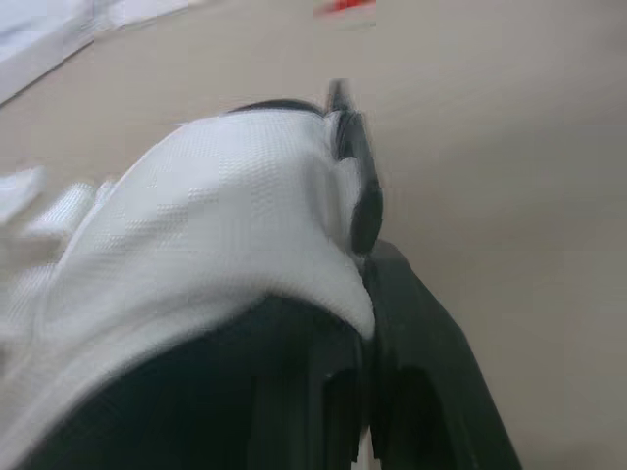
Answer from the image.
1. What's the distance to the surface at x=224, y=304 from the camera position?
0.059 m
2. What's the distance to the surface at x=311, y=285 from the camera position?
0.061 m
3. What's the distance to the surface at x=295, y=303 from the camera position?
0.060 m
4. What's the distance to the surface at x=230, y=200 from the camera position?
0.069 m
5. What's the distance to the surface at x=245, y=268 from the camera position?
0.061 m
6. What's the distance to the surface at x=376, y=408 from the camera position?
0.063 m
